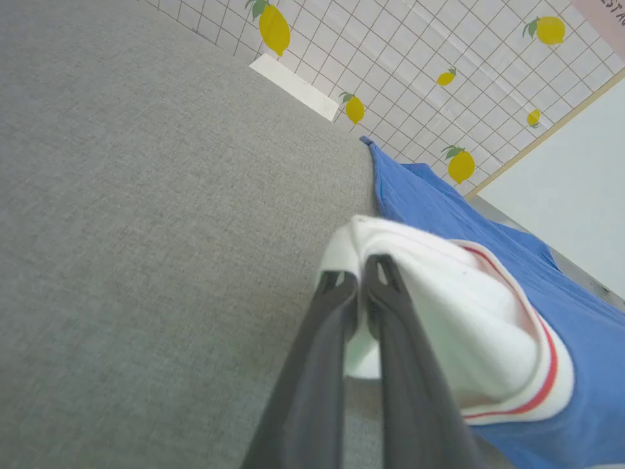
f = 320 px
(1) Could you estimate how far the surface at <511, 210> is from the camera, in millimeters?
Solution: approx. 1106 mm
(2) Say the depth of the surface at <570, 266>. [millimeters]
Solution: approx. 1190 mm
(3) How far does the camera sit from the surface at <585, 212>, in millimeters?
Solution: approx. 1032 mm
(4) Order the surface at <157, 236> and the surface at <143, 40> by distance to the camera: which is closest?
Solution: the surface at <157, 236>
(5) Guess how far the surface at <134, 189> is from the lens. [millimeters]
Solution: approx. 182 mm
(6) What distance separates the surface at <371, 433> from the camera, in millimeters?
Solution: approx. 165 mm
